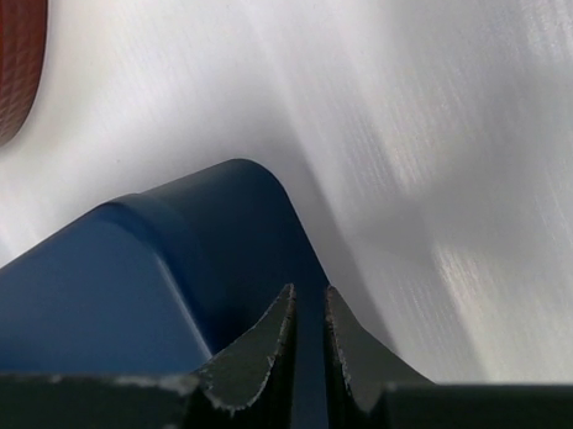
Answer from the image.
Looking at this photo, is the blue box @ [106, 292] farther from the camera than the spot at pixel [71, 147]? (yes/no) No.
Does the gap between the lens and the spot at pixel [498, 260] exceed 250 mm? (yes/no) No.
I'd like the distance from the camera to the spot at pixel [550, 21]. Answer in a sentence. The camera sees the spot at pixel [550, 21] at a depth of 114 mm.
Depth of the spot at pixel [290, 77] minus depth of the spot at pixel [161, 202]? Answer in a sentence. Behind the spot at pixel [161, 202], at a greater camera distance, sits the spot at pixel [290, 77], by 25 mm.
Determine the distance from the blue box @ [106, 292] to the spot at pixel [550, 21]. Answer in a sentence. Measured in 3D, the distance from the blue box @ [106, 292] to the spot at pixel [550, 21] is 139 mm.
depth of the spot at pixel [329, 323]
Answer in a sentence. Measured from the camera, the spot at pixel [329, 323] is 118 mm away.
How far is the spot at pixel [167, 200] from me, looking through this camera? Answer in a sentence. The spot at pixel [167, 200] has a depth from the camera of 139 mm.
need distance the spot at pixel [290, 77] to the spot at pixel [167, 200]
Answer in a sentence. The spot at pixel [167, 200] lies at a distance from the spot at pixel [290, 77] of about 59 mm.
